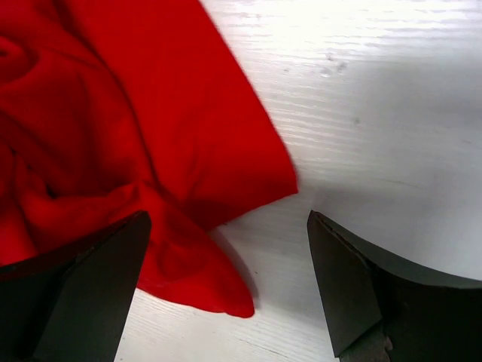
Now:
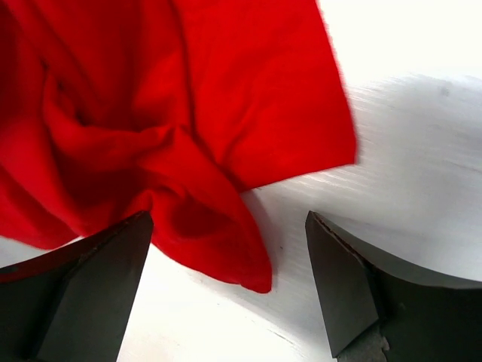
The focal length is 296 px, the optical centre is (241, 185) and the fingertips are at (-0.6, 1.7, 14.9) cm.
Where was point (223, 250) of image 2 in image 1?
[203, 285]
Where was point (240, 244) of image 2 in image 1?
[217, 278]
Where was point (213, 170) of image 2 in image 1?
[180, 215]
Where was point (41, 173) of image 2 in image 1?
[21, 255]
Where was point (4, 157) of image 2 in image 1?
out of view
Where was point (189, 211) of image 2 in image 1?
[167, 255]
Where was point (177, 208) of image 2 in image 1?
[156, 255]
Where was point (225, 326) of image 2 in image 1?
[223, 352]
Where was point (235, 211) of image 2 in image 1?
[205, 248]
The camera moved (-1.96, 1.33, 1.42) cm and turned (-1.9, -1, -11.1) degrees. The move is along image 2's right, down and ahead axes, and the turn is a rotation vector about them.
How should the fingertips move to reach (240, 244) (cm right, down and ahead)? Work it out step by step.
Match in image 1: (217, 278)
Lens distortion: small
With the camera's turn undone = (217, 278) rotated by (1.9, 1, 11.1) degrees = (206, 261)
Parallax in x = 206 - 240 = -34 px
Pixels from centre = 206 - 241 = -35 px
Depth = (focal length * move right - pixels from centre * move ahead) / parallax = (296 * (-1.96) - (-35) * 1.42) / (-34) = (-580.16 - (-49.7)) / (-34) = -530.46 / (-34) = 15.6 cm
Right of the camera = (x - centre x) * depth / focal length = (240 - 241) * 15.6 / 296 = -0.1 cm
Down from the camera = (y - centre y) * depth / focal length = (244 - 185) * 15.6 / 296 = 3.1 cm
Offset = (right, down, depth) - fingertips = (-0.1, 3.1, 15.6) - (-0.6, 1.7, 14.9) = (0.5, 1.4, 0.7) cm
Between the fingers? maybe
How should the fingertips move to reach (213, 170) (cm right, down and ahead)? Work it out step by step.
Match in image 1: (180, 215)
Lens distortion: small
With the camera's turn undone = (180, 215) rotated by (1.9, 1, 11.1) degrees = (182, 193)
Parallax in x = 182 - 213 = -31 px
Pixels from centre = 182 - 241 = -59 px
Depth = (focal length * move right - pixels from centre * move ahead) / parallax = (296 * (-1.96) - (-59) * 1.42) / (-31) = (-580.16 - (-83.78)) / (-31) = -496.38 / (-31) = 16.0 cm
Right of the camera = (x - centre x) * depth / focal length = (213 - 241) * 16.0 / 296 = -1.5 cm
Down from the camera = (y - centre y) * depth / focal length = (170 - 185) * 16.0 / 296 = -0.8 cm
Offset = (right, down, depth) - fingertips = (-1.5, -0.8, 16.0) - (-0.6, 1.7, 14.9) = (-0.9, -2.5, 1.1) cm
Between the fingers? no
